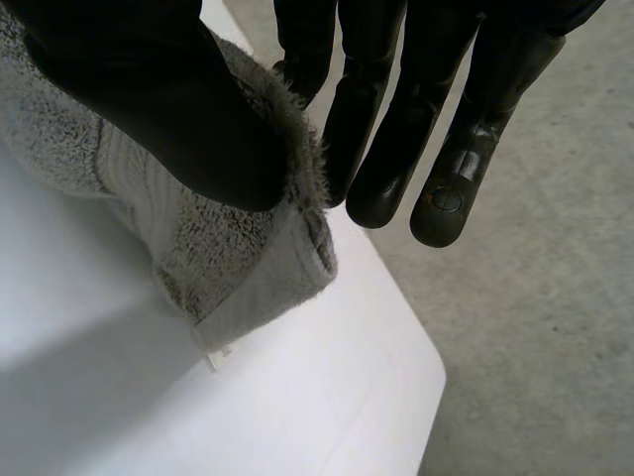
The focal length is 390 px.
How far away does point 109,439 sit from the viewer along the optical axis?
10.79 inches

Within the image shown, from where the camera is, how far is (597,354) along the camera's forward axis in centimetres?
64.6

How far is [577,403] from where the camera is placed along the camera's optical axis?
0.680m

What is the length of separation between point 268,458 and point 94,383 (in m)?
0.174

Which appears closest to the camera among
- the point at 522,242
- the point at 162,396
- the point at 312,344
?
the point at 162,396

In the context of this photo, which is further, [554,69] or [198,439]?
[554,69]

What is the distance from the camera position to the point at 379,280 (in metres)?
0.727

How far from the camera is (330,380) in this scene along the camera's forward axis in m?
0.480

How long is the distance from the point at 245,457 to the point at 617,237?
0.616m

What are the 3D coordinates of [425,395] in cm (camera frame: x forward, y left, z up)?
(65.2, -18.8, -26.9)

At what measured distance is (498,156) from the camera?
0.643 metres

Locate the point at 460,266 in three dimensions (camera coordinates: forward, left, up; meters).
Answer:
(0.715, -0.269, -0.058)

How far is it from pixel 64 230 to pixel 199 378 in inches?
6.77

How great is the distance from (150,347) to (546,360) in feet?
2.191

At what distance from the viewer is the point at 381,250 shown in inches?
30.57

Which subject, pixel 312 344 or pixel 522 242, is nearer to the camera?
pixel 312 344

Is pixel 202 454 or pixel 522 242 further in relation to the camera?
pixel 522 242

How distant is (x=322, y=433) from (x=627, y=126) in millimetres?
595

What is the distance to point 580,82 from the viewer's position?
1.871 ft

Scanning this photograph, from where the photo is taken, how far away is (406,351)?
0.669 metres

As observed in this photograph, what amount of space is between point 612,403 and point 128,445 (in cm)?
75.1

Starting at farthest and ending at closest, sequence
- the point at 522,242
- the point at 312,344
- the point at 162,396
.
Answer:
1. the point at 522,242
2. the point at 312,344
3. the point at 162,396

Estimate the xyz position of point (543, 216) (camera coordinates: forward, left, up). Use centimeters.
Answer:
(63.5, -37.6, 3.0)
